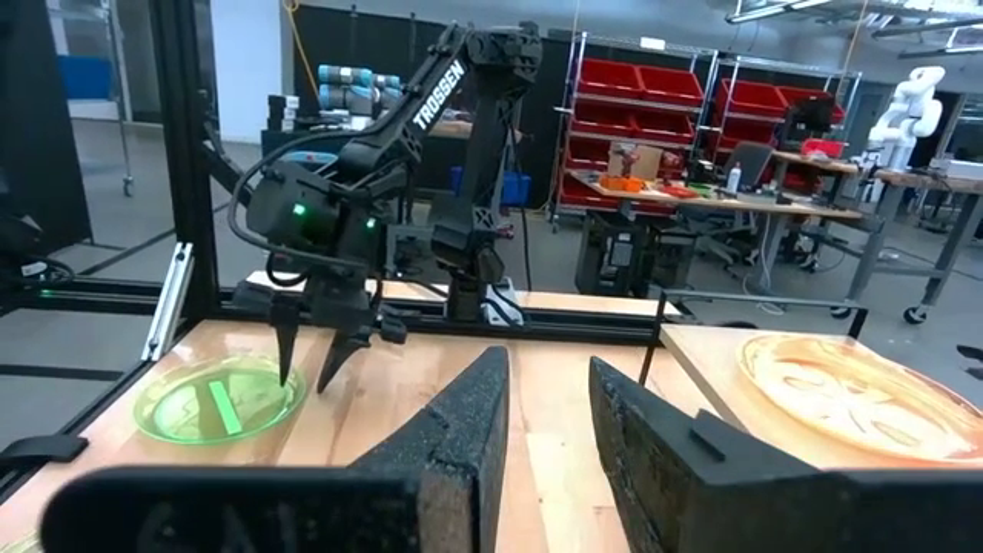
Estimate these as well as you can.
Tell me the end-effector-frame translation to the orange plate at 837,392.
Right by 9.7 in / down by 6.0 in / forward by 8.7 in
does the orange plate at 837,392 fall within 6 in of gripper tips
No
